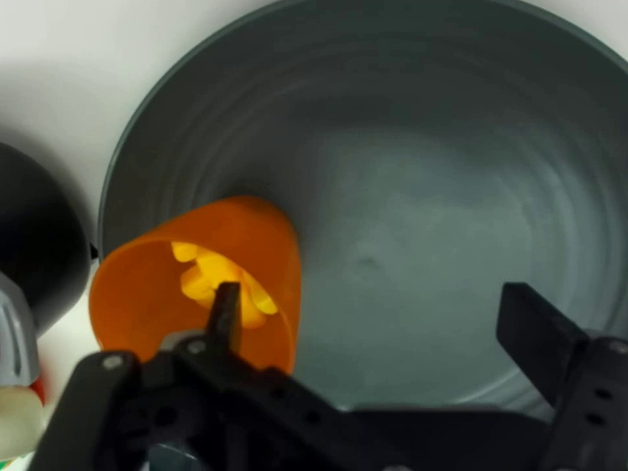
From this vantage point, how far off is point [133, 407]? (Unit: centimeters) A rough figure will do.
10 cm
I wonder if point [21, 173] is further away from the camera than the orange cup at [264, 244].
yes
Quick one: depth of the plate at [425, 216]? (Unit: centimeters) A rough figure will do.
22 cm
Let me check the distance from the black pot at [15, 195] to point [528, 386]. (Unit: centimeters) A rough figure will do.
27 cm
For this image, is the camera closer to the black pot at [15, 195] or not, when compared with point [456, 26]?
no
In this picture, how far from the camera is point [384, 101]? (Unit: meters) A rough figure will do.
0.20 m
